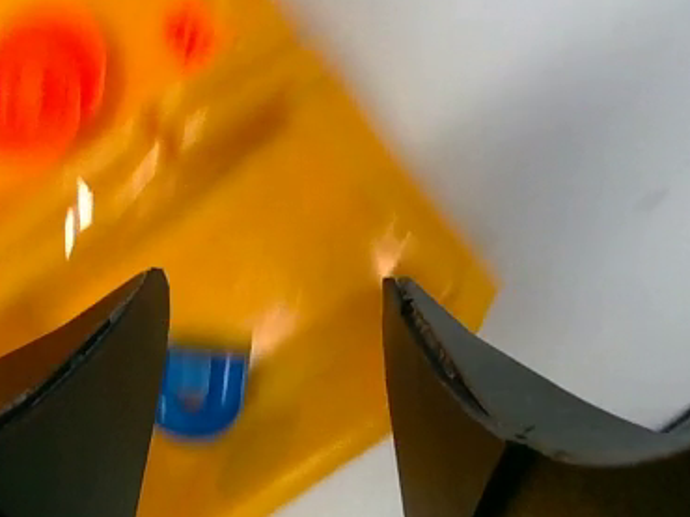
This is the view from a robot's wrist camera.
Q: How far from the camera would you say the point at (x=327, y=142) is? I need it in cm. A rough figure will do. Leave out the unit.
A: 26
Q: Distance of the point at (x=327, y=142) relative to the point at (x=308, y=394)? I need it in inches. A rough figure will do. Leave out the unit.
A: 4
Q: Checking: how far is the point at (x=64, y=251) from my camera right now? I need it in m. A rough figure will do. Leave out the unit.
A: 0.23
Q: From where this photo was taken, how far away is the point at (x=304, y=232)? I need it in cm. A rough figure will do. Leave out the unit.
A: 31
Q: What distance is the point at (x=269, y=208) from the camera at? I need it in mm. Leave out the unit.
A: 305
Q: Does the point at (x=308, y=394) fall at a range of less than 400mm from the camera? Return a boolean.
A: True
